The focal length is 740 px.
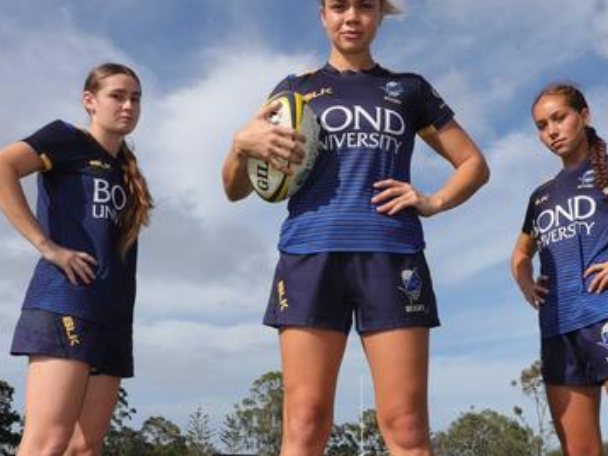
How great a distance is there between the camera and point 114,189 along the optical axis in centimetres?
409

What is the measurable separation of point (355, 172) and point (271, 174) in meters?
0.36

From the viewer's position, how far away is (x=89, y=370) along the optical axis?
12.1 ft

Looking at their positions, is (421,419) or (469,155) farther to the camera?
(469,155)

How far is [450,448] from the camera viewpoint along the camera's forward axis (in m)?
74.0

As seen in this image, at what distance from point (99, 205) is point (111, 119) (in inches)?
20.0

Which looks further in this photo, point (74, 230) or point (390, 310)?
point (74, 230)

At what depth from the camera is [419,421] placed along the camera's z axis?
2897 millimetres

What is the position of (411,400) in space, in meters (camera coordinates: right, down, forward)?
(0.42, 0.68, 2.89)

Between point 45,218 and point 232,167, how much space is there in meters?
1.25

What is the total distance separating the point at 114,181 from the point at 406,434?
7.13 feet

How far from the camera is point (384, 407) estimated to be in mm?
2906

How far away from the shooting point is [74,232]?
3903 millimetres

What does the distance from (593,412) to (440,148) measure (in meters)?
1.74

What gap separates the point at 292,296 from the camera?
3033 millimetres

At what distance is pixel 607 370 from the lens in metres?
3.74

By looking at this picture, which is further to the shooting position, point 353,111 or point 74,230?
point 74,230

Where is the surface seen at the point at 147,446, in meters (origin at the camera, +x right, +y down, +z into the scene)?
(-15.16, 21.20, 72.16)

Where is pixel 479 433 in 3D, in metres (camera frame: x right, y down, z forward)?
(17.56, 20.52, 73.59)

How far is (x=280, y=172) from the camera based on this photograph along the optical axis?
313 cm

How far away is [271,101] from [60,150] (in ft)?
4.46
